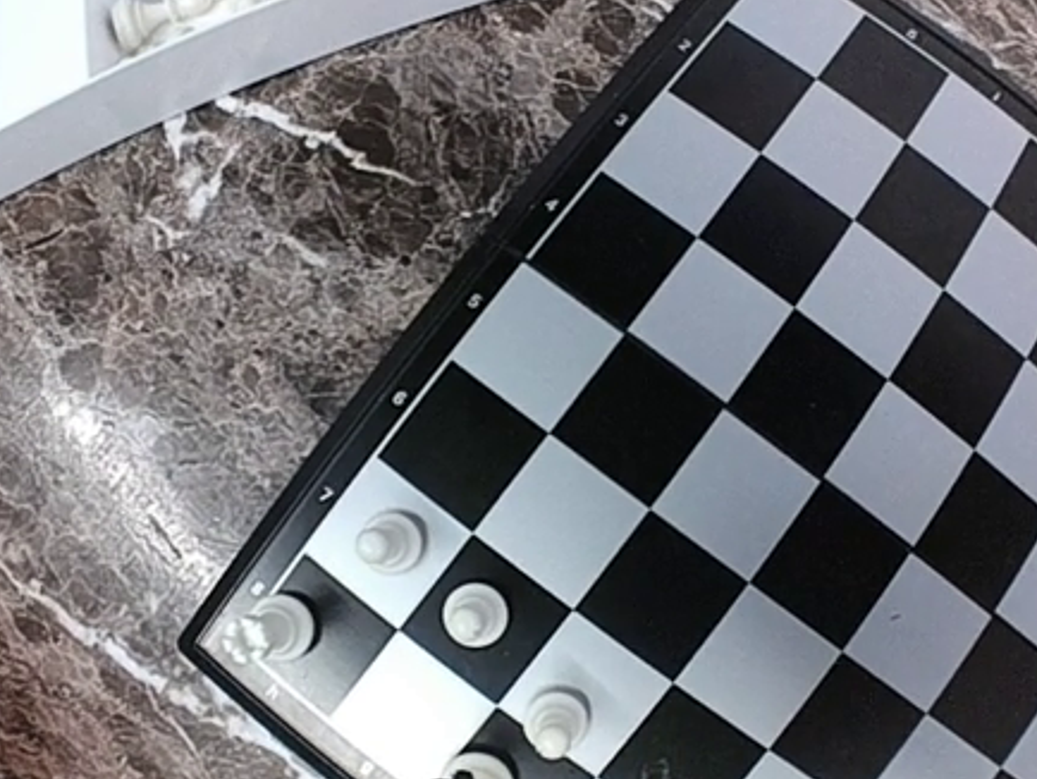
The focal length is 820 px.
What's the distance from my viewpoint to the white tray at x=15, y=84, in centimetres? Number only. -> 24.2
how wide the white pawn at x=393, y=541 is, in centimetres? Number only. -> 1.7
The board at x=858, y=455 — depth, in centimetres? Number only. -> 20.2
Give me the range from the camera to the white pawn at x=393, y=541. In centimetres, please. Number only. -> 19.5
